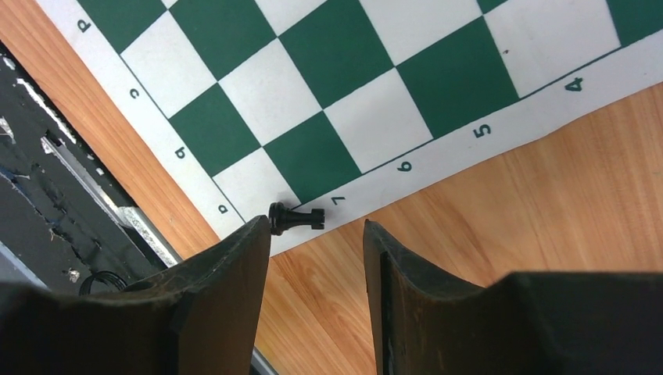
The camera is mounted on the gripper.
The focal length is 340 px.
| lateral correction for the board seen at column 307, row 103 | left 0.4 centimetres |
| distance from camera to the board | 15.6 centimetres |
